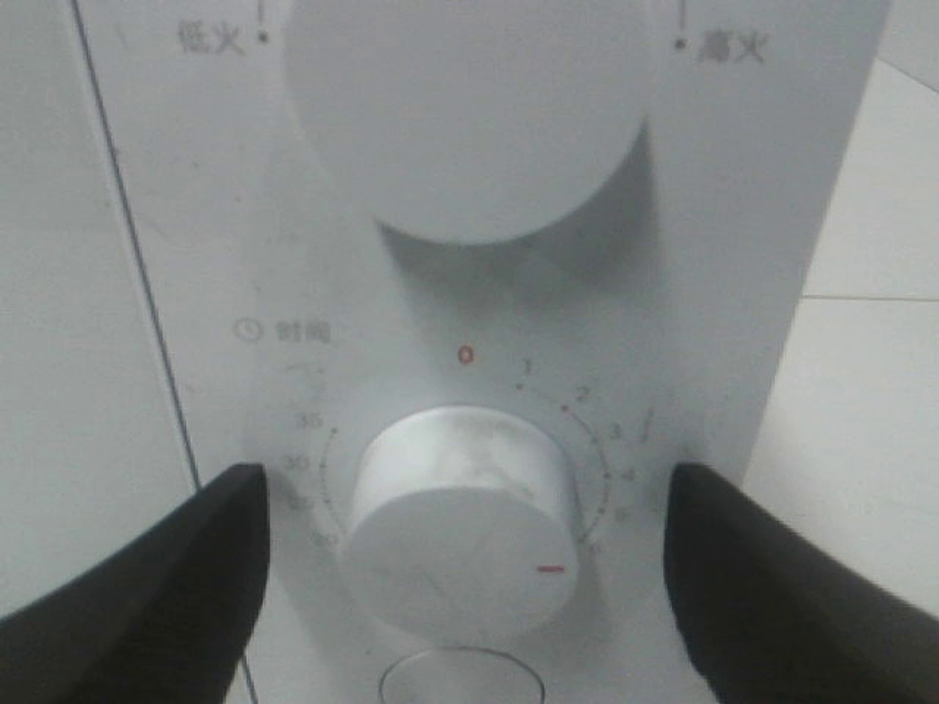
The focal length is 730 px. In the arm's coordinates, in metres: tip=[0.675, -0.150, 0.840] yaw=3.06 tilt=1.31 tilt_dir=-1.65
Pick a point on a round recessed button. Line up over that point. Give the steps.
Round recessed button: pixel (448, 675)
Where the gripper would land: (470, 513)
Gap right in the picture: about -0.005 m
Gap up in the picture: about 0.003 m
Picture right, in the arm's axes = (cos(yaw), sin(yaw)) = (cos(3.06), sin(3.06)) = (-0.997, 0.082)
Picture up, in the arm's axes = (-sin(yaw), cos(yaw)) = (-0.082, -0.997)
Move = gap right * picture right + gap up * picture up = -0.005 * (-0.997, 0.082) + 0.003 * (-0.082, -0.997) = (0.005, -0.003) m
Target = tip + move = (0.675, -0.150) + (0.005, -0.003) = (0.680, -0.153) m
Length of the move = sqrt(0.005^2 + (-0.003)^2) = 0.006 m
Lined up already (within 0.02 m)? 0.006 < 0.02, so yes
